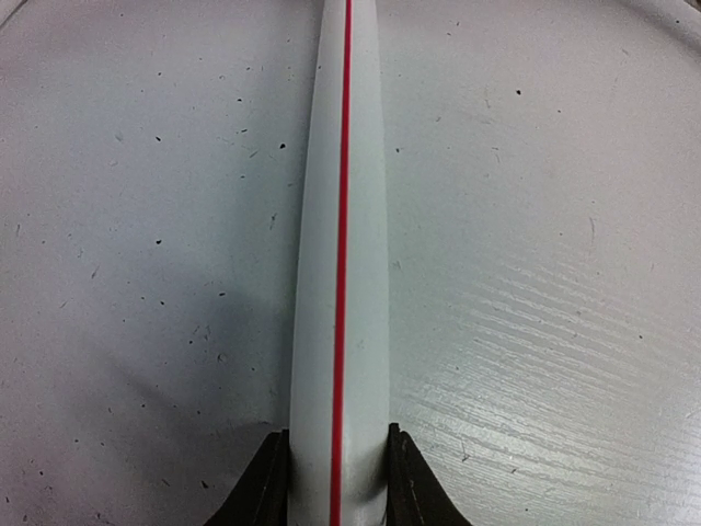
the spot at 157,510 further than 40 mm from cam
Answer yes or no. yes
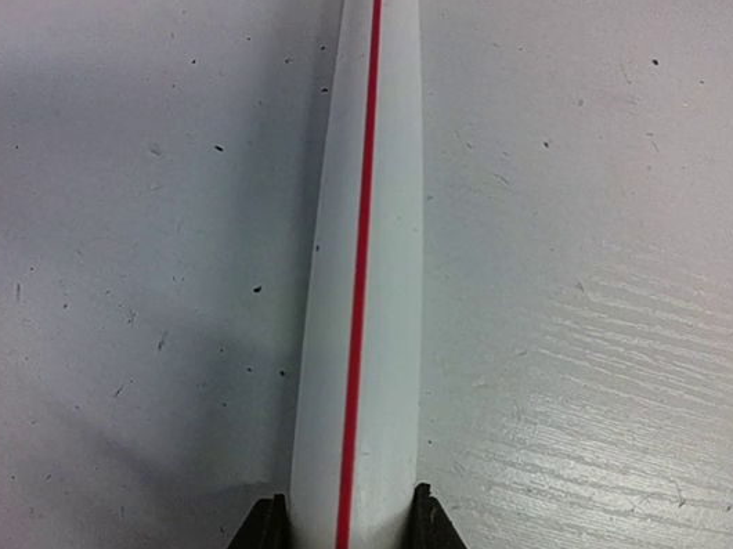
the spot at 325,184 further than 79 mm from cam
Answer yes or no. yes
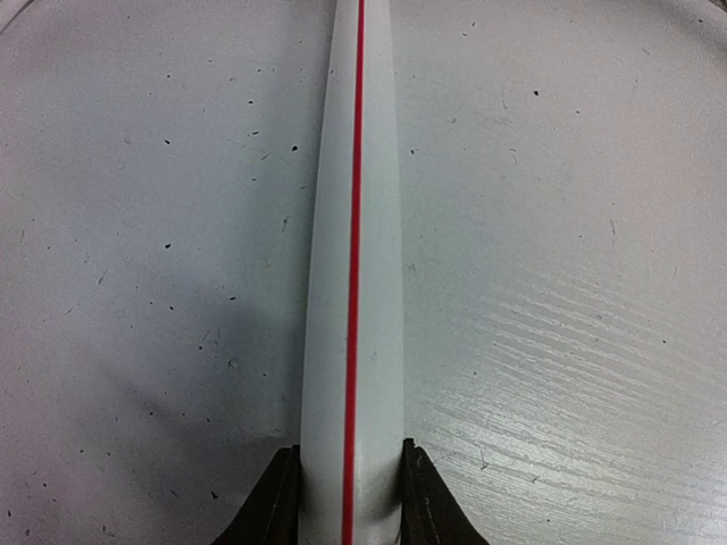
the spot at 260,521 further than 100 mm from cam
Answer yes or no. no
